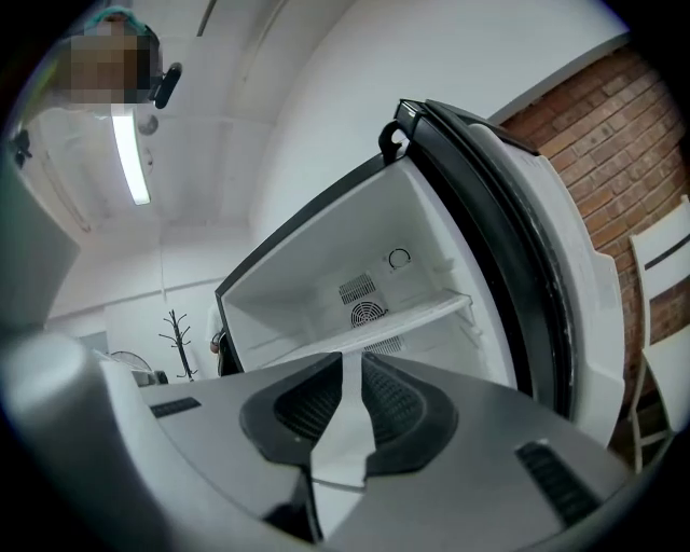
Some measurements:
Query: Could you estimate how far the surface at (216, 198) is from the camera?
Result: The camera is 187 cm from the surface at (216, 198).
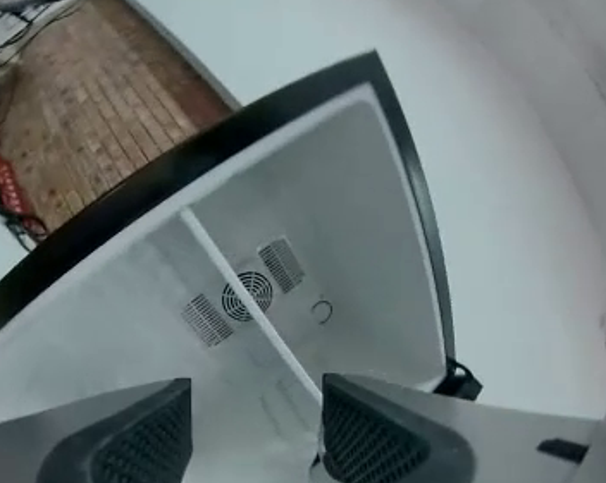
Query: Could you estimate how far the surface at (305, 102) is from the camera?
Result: The camera is 15 cm from the surface at (305, 102).
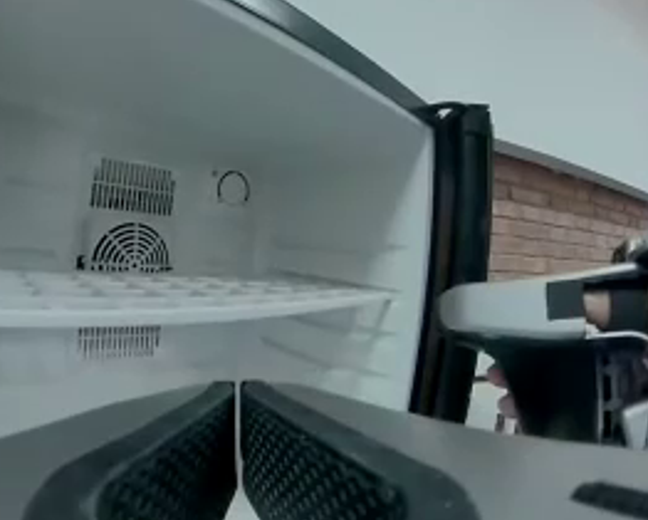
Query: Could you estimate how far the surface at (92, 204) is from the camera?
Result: The camera is 29 cm from the surface at (92, 204).
